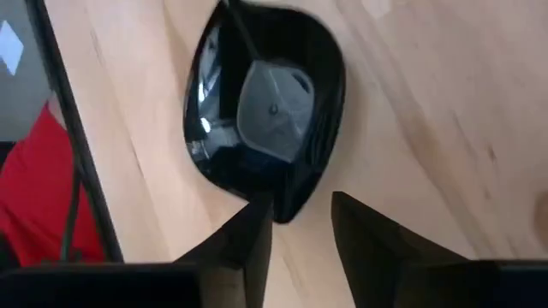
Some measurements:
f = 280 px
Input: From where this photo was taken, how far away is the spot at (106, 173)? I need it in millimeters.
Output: 209 mm.
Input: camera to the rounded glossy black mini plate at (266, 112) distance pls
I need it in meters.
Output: 0.121 m.
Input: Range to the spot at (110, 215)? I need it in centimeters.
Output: 20.8 cm.
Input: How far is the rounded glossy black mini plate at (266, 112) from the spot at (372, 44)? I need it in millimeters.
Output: 55 mm.
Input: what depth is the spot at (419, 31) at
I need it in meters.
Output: 0.113 m.
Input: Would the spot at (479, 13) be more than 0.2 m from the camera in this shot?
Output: No.
